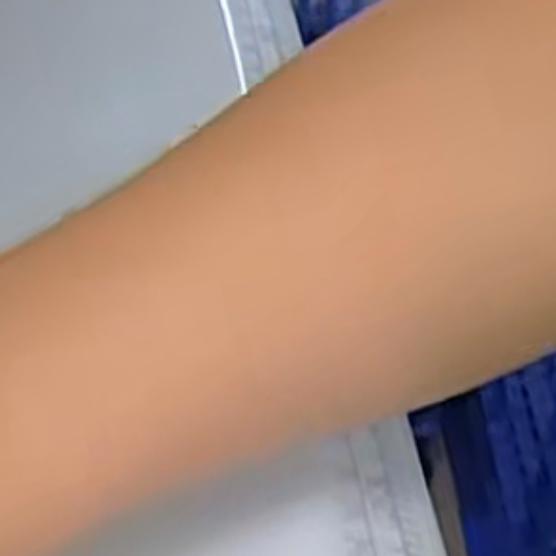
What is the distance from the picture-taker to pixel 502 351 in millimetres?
277

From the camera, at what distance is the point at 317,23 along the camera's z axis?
72.3 centimetres

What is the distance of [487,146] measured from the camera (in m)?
0.25

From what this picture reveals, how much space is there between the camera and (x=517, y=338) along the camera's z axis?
0.902 feet
